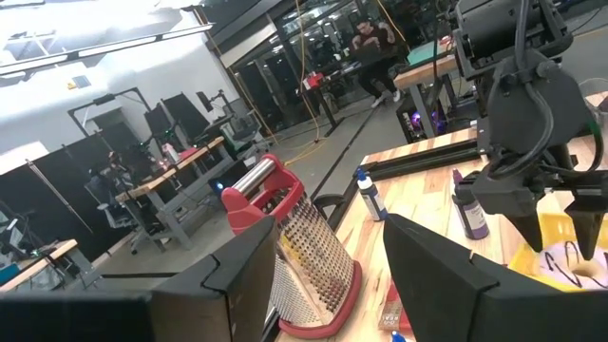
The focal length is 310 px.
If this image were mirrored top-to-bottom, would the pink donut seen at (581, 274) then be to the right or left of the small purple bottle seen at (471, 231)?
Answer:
right
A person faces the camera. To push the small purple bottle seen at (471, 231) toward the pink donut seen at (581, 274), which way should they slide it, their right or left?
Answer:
left
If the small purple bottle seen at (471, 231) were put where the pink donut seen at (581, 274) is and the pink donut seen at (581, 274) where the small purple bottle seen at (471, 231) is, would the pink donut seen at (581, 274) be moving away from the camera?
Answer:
yes
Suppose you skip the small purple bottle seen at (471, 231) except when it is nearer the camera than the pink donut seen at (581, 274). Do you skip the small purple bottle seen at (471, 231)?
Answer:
yes
